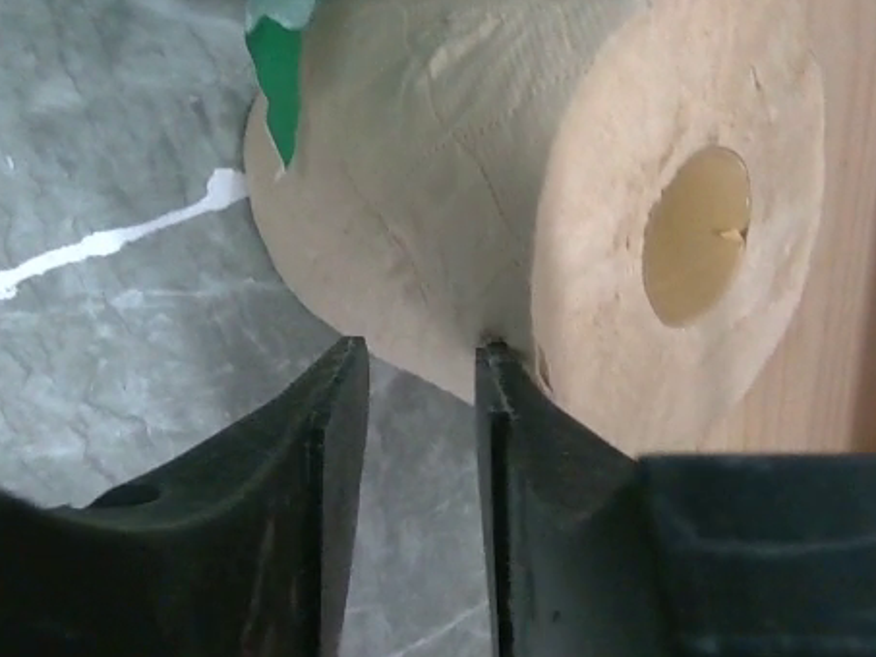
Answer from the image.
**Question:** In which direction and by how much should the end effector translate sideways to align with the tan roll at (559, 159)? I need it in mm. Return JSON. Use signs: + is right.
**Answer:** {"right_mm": 22}

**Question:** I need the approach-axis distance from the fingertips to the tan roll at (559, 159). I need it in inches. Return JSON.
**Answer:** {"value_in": 0.6}

